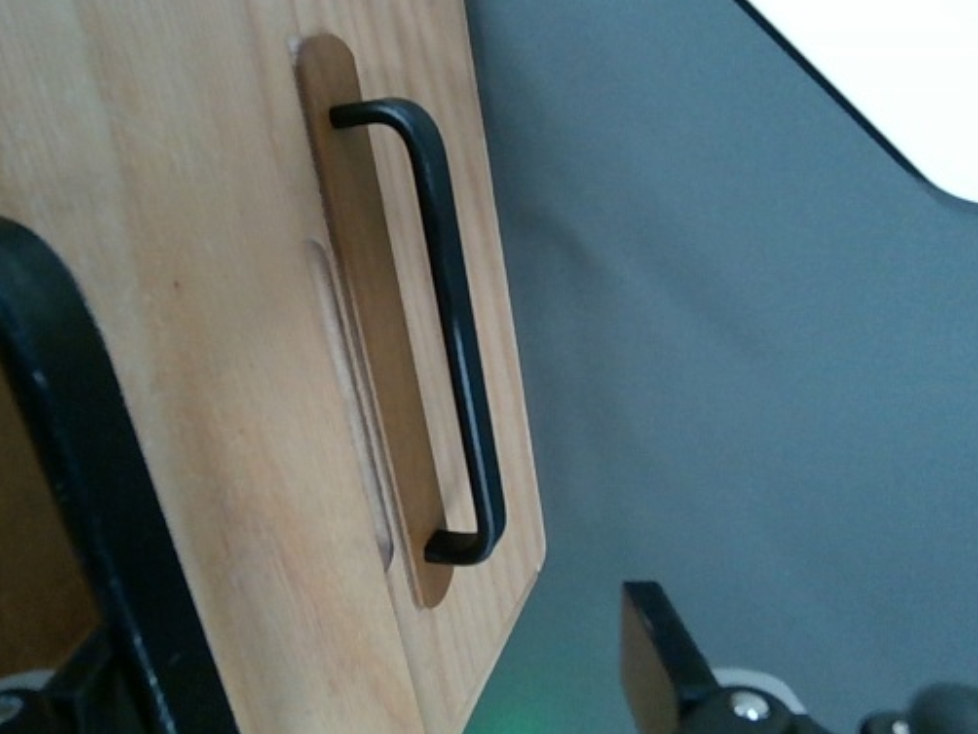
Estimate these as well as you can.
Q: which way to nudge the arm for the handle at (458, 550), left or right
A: I'd say right.
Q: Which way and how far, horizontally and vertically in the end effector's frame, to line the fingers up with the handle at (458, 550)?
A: It's 1.6 centimeters to the right and 4.1 centimeters down.
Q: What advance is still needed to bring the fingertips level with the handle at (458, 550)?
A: 11.8 centimeters in the pointing direction.
